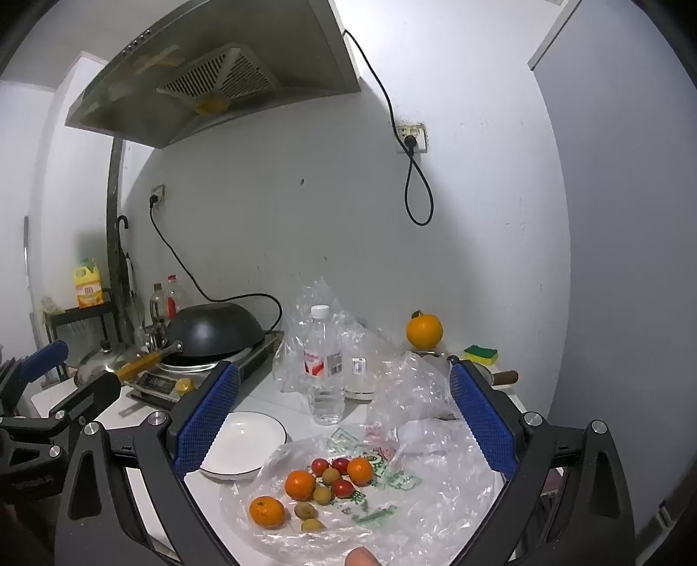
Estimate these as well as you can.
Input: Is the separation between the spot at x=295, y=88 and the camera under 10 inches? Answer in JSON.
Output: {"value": false}
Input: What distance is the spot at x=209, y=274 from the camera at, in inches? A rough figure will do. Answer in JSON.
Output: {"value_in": 34}
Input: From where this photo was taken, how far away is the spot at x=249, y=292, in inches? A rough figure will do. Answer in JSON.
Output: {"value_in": 33}
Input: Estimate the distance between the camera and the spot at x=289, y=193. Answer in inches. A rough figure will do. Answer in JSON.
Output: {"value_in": 31}
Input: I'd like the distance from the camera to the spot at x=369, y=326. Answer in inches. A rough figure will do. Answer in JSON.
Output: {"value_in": 31}
